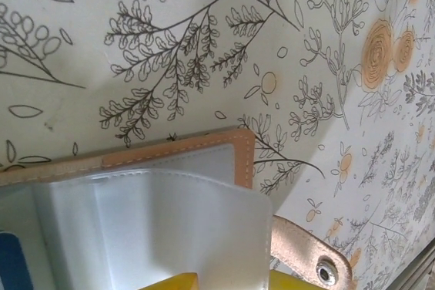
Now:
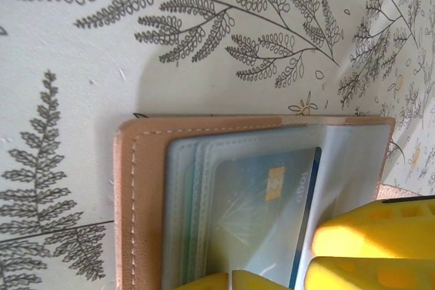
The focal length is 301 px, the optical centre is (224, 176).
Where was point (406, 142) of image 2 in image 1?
[315, 152]
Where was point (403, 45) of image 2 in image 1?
[260, 30]
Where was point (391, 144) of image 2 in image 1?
[280, 163]
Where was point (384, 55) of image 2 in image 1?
[213, 51]
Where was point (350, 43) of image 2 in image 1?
[102, 48]
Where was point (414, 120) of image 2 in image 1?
[325, 123]
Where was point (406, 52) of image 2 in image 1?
[270, 39]
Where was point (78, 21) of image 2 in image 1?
out of view
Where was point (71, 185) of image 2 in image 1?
out of view
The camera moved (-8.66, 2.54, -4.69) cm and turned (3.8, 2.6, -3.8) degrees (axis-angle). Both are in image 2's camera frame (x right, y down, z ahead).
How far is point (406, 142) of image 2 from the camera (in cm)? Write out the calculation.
Match in image 1: (315, 152)
Lens distortion: small
Without the rotation = (315, 152) rotated by (-3.8, -2.6, 3.8) degrees = (301, 178)
Disparity in x = 301 - 406 = -105 px
Pixels from centre = 301 - 224 = 77 px
Depth = (focal length * move right - pixels from centre * move ahead) / disparity = (301 * (-8.66) - 77 * (-4.69)) / (-105) = (-2606.66 - (-361.13)) / (-105) = -2245.53 / (-105) = 21.4 cm
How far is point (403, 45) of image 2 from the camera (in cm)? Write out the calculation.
Match in image 1: (260, 30)
Lens distortion: small
Without the rotation = (260, 30) rotated by (-3.8, -2.6, 3.8) degrees = (254, 57)
Disparity in x = 254 - 403 = -149 px
Pixels from centre = 254 - 224 = 30 px
Depth = (focal length * move right - pixels from centre * move ahead) / disparity = (301 * (-8.66) - 30 * (-4.69)) / (-149) = (-2606.66 - (-140.7)) / (-149) = -2465.96 / (-149) = 16.6 cm
